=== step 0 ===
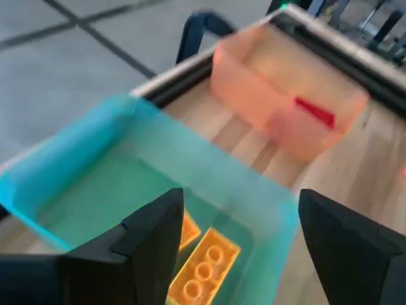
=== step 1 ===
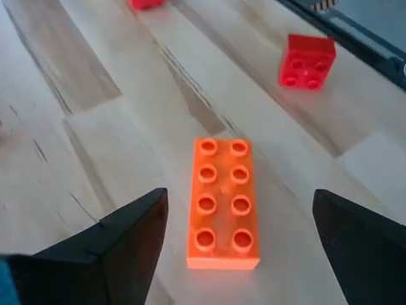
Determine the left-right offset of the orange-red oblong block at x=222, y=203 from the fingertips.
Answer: 0.009 m to the left.
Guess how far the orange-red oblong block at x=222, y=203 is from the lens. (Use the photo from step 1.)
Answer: 0.127 m.
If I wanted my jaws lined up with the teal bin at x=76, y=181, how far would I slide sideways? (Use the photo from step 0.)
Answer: 0.140 m to the left.
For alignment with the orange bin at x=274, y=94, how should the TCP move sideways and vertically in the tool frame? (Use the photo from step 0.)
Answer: 0.050 m to the right, 0.014 m up.
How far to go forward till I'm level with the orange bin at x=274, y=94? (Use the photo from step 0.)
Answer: 0.218 m.
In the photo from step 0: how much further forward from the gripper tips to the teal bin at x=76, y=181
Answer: 0.125 m.
